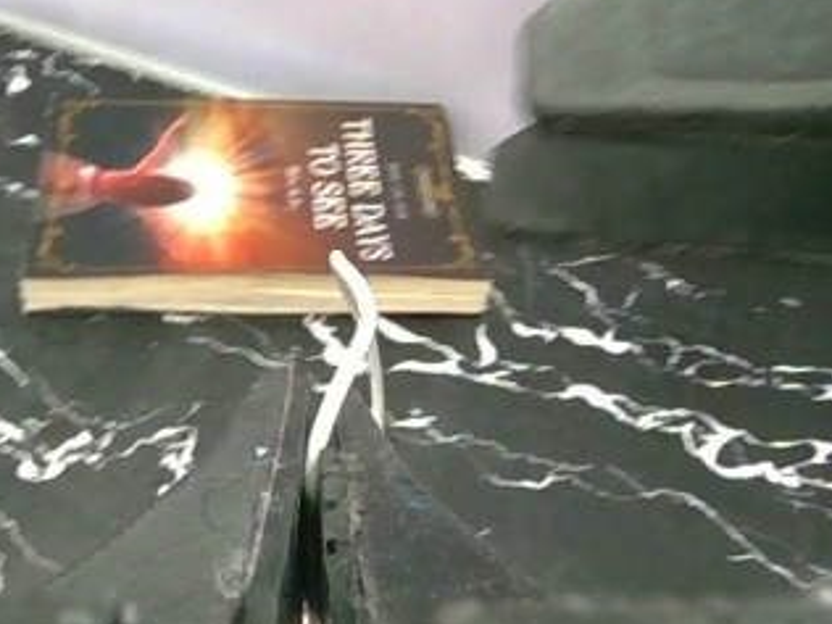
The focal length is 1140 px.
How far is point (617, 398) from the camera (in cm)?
50.5
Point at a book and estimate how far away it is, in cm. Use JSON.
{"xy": [204, 193], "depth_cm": 55.2}
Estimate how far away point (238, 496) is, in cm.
10.5
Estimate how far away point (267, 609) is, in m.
0.08
